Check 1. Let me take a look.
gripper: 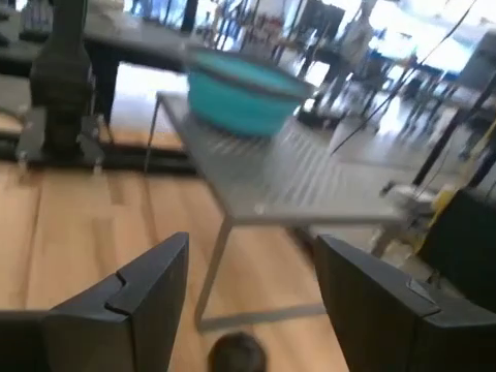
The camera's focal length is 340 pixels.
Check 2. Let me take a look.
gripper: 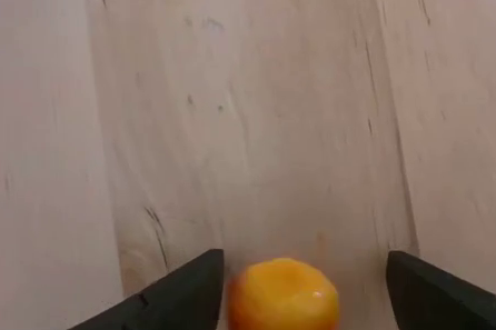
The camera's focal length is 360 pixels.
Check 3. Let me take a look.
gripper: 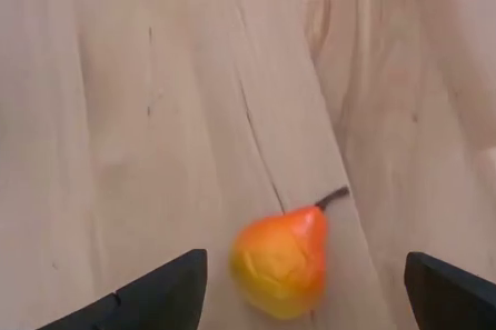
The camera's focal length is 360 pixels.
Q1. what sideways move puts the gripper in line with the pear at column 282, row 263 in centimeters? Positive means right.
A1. -0.9

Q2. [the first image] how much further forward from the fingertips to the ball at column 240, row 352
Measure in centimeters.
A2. 13.1

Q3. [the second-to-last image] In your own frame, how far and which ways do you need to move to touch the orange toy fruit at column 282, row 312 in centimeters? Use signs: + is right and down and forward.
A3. -0.9, 0.0, -2.3

